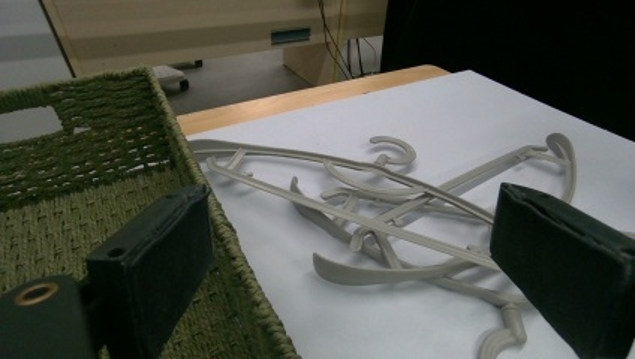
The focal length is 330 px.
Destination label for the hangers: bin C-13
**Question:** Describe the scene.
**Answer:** Several grey plastic hangers lie in a tangled pile on a white surface. A green woven basket sits to the left, and dark gripper fingers reach in from both sides. Part of a room with some cables is visible in the background.

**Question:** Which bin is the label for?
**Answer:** Bin C-13

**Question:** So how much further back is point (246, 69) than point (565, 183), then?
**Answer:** Roughly 163.2 centimeters farther from the camera.

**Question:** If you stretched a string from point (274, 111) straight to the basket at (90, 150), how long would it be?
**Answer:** They're about 26.7 centimeters apart.

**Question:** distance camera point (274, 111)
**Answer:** It's about 52.1 centimeters away.

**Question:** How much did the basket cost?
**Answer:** Can't tell from the photo.

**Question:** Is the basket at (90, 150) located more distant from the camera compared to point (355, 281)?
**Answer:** yes

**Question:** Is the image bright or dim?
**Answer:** The lighting is fairly dim and muted, though the main objects are still easy to make out.

